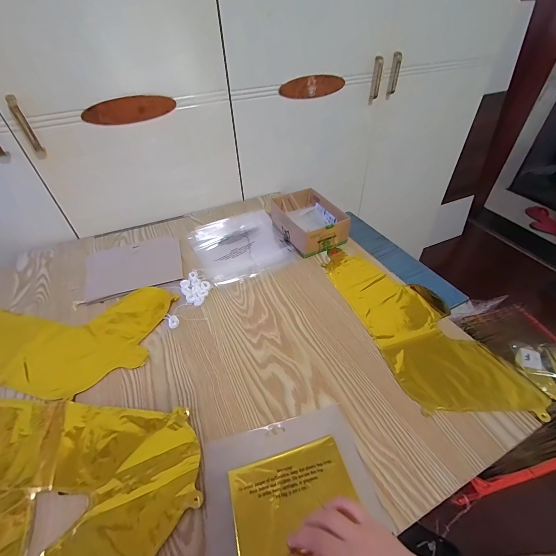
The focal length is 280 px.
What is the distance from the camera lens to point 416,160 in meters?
1.213

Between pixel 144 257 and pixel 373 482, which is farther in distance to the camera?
pixel 144 257

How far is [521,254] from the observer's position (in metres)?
1.955

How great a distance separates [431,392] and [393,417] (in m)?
0.073

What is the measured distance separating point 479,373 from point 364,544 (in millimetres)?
313

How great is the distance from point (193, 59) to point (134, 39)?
0.383 ft

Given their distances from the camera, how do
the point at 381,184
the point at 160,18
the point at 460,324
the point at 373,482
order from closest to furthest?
the point at 373,482
the point at 160,18
the point at 460,324
the point at 381,184

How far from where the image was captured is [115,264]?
66.1cm

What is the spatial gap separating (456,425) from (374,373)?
0.121 metres

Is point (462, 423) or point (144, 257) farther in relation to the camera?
point (144, 257)

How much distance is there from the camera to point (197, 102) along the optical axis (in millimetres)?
679

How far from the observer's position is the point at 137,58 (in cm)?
59.0

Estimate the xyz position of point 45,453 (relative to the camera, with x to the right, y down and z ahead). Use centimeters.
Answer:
(-30.3, 22.9, 37.1)

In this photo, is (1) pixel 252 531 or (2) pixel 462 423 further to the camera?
(2) pixel 462 423

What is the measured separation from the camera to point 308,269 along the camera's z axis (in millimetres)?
627

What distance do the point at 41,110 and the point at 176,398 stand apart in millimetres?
637

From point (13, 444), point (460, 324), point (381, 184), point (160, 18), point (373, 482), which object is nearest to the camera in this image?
point (373, 482)

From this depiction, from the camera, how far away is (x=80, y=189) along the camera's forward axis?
0.682m

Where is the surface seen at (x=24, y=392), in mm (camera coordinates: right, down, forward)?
(-396, 178, 444)

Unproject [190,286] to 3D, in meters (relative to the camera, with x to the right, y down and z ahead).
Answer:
(-0.184, 0.018, 0.595)

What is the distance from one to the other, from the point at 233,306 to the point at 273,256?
0.173 m

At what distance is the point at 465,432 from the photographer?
383 millimetres

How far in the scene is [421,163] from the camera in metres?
1.215
